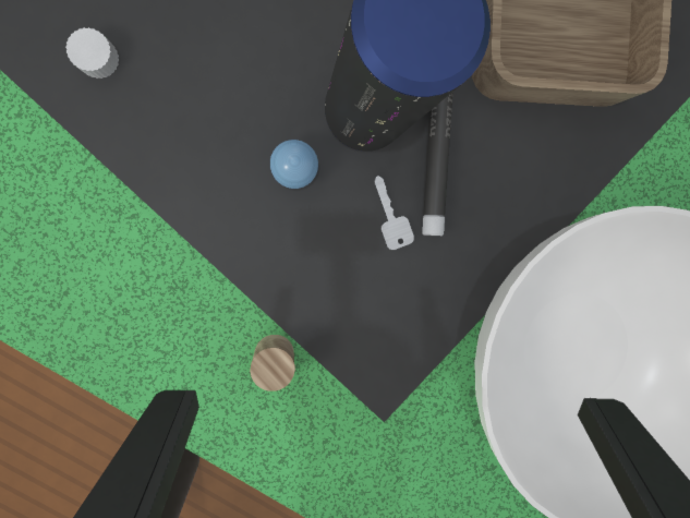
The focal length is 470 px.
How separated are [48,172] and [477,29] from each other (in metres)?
0.256

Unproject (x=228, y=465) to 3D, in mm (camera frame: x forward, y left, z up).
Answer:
(308, 77, -136)

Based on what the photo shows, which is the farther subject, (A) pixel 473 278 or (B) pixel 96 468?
(B) pixel 96 468

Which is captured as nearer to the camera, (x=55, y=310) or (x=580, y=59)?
(x=55, y=310)

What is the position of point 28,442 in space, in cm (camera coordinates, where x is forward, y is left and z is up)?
(91.0, 61.6, -35.7)

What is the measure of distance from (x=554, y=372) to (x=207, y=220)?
25.6 cm

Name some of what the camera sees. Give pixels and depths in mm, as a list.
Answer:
- tray (575, 49): 313 mm
- can (401, 63): 169 mm
- bowl (590, 346): 327 mm
- cylinder (273, 363): 272 mm
- key (394, 224): 305 mm
- ball (293, 164): 270 mm

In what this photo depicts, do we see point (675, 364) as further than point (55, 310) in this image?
Yes

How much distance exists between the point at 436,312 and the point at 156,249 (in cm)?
18.7

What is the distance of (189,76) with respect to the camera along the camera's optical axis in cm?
28.7

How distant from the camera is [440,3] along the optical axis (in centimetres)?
16.9

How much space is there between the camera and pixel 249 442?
0.309m

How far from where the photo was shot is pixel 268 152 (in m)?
0.296

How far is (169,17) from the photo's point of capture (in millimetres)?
284

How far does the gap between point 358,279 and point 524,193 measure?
0.128m

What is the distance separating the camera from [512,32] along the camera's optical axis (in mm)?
307

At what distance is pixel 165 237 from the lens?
0.964ft

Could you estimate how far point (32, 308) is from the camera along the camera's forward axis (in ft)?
0.942
